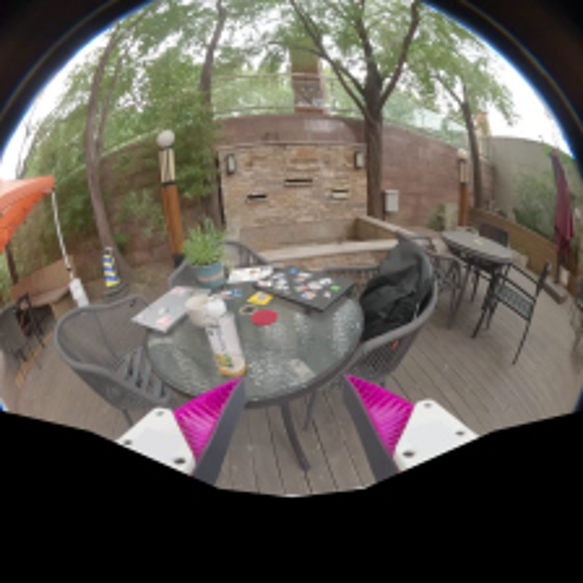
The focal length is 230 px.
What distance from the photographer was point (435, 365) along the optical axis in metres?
1.307

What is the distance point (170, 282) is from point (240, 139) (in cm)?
298.6

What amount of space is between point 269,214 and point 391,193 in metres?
2.341

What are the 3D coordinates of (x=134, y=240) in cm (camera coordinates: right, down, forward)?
(-284.5, -88.6, 326.4)

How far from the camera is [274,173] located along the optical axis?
3265mm

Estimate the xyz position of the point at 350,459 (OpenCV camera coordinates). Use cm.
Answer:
(27.7, 82.1, 84.6)

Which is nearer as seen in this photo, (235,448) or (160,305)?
(160,305)

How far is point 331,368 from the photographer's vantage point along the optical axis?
54.2cm

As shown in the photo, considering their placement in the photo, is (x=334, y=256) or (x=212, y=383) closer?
(x=212, y=383)

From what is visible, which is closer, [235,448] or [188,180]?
[235,448]

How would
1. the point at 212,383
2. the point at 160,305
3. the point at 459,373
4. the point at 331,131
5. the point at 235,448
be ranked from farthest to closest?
the point at 331,131 > the point at 459,373 > the point at 235,448 > the point at 160,305 > the point at 212,383

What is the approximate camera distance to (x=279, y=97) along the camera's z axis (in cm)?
278.5

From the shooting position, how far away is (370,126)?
2960 millimetres

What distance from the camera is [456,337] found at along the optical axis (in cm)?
152.9

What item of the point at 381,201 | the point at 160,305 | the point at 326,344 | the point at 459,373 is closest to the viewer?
the point at 326,344

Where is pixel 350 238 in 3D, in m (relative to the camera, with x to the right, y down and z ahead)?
(1.040, -0.949, 3.986)

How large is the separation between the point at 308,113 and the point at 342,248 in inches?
106.04

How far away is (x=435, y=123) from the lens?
10.312 feet

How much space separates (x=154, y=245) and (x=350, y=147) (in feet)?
12.403

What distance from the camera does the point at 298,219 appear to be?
145.18 inches

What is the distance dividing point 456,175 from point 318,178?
11.987ft

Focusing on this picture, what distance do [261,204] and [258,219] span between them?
0.262 meters

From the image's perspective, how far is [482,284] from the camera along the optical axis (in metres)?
2.309
